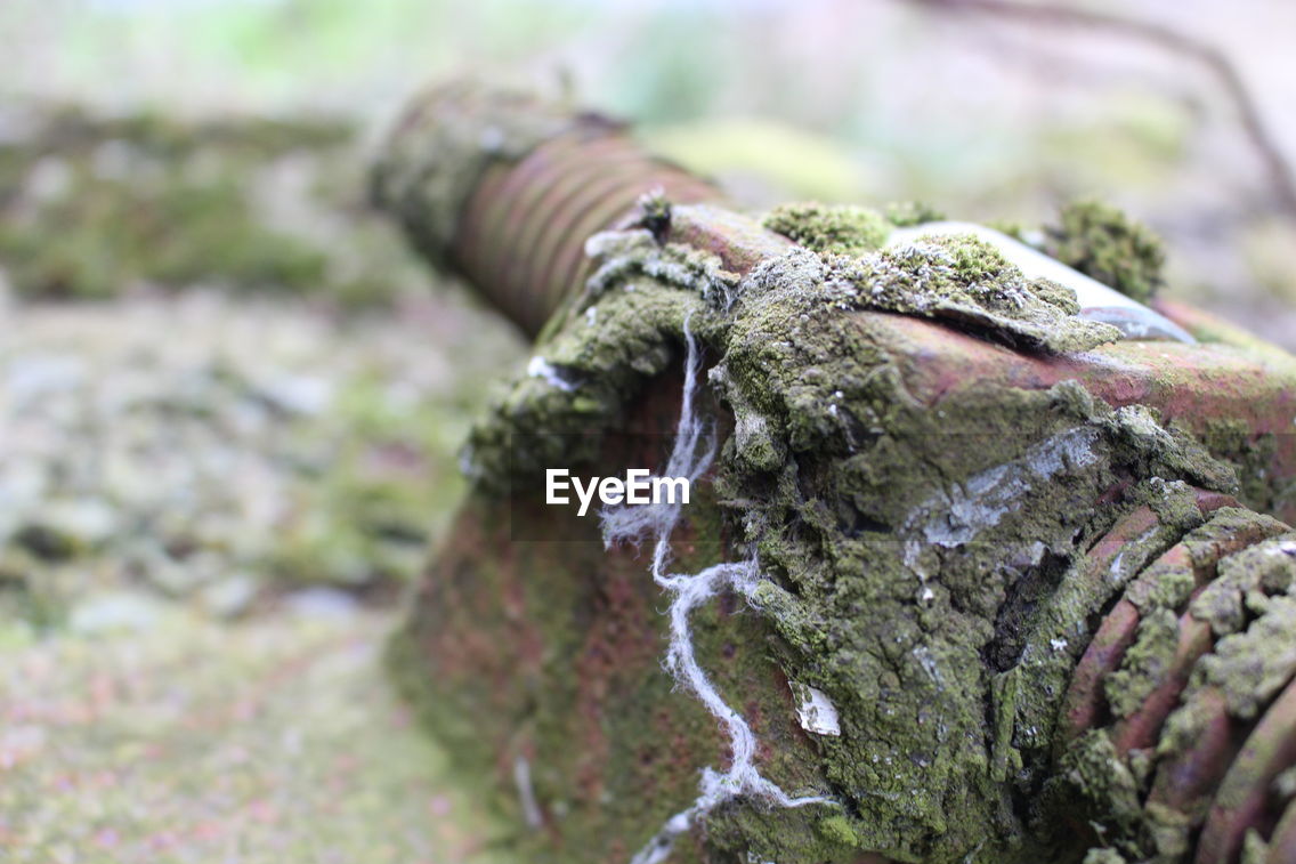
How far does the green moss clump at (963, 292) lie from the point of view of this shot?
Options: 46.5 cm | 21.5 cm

21.5 cm

